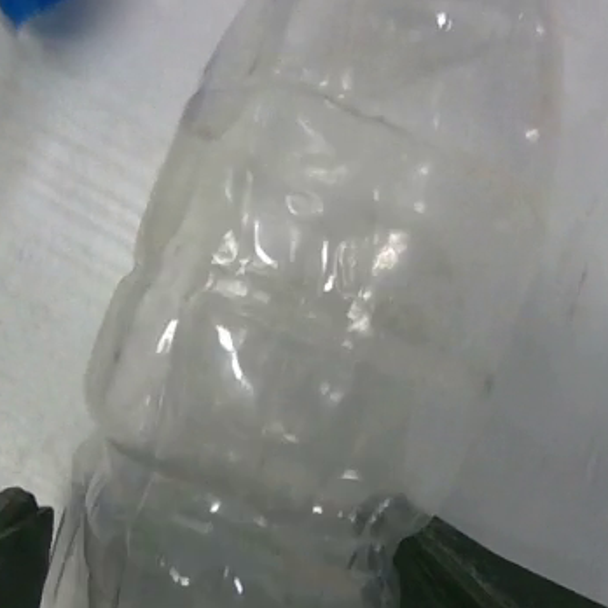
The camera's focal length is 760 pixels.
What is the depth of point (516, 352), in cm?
14.4
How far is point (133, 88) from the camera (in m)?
0.152
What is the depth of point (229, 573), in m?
0.141
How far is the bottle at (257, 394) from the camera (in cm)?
14.9
